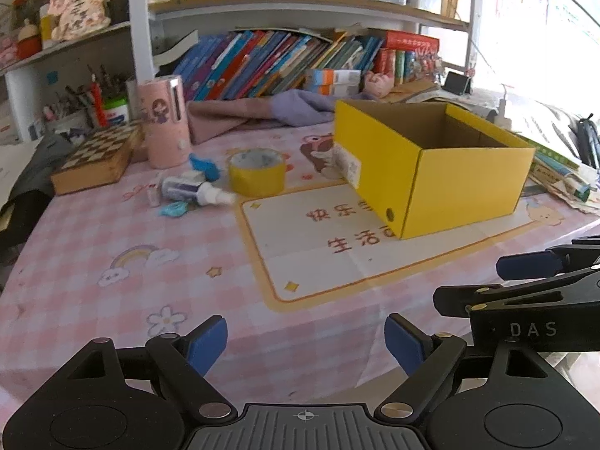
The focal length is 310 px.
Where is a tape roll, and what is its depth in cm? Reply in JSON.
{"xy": [256, 170], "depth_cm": 41.1}
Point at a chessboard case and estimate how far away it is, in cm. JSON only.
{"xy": [101, 159], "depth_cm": 45.0}
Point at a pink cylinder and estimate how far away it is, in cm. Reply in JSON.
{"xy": [161, 95], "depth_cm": 43.2}
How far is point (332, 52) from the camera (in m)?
0.742
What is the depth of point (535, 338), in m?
0.086
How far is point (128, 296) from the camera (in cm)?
28.4
